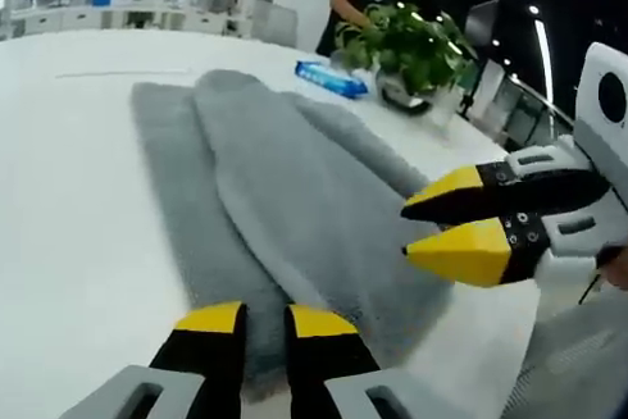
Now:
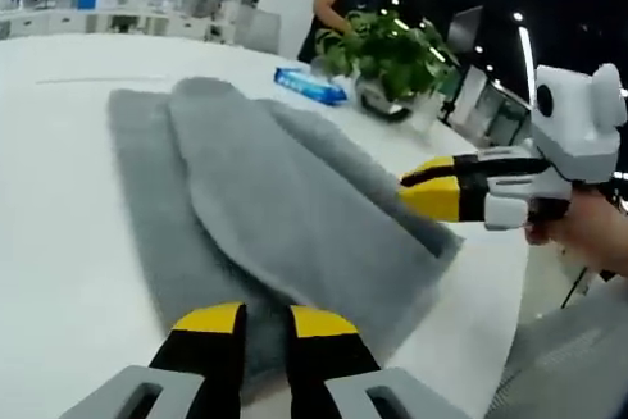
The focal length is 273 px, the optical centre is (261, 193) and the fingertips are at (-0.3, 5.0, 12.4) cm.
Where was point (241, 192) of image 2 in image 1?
[269, 185]
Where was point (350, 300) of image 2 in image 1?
[377, 296]
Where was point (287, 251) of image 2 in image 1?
[314, 246]
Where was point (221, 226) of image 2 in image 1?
[248, 220]
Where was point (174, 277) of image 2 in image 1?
[207, 270]
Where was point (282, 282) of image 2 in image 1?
[303, 279]
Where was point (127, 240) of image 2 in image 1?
[157, 231]
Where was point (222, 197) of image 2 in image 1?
[249, 191]
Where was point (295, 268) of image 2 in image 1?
[322, 264]
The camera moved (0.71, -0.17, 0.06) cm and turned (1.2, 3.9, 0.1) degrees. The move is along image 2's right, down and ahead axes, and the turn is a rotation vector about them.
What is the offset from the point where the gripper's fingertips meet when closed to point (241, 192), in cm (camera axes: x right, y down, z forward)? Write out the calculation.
Match in image 1: (269, 185)
Lens distortion: small
Without the rotation = (269, 185) rotated by (-1.2, -3.9, -0.1) degrees = (250, 191)
Disparity in x = 250 - 241 = 9 px, too small to triangulate
Depth by eye ≈ 18.9 cm
Right of the camera = (x - centre x) · depth / focal length = (241 - 261) · 18.9 / 273 = -1.4 cm
Down from the camera = (y - centre y) · depth / focal length = (192 - 193) · 18.9 / 273 = -0.1 cm
Offset = (right, down, depth) - fingertips = (-1.4, -0.1, 18.9) - (-0.3, 5.0, 12.4) = (-1.1, -5.1, 6.5) cm
Would closing now pinch that exact spot? no
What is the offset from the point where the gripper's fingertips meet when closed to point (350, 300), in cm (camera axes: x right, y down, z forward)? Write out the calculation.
Match in image 1: (377, 296)
Lens distortion: too large to triangulate
Depth by eye ≈ 14.5 cm
Right of the camera ≈ 5.2 cm
Down from the camera ≈ 6.3 cm
Offset = (right, down, depth) - fingertips = (5.2, 6.3, 14.5) - (-0.3, 5.0, 12.4) = (5.5, 1.3, 2.1) cm
Would closing now pinch that exact spot? no
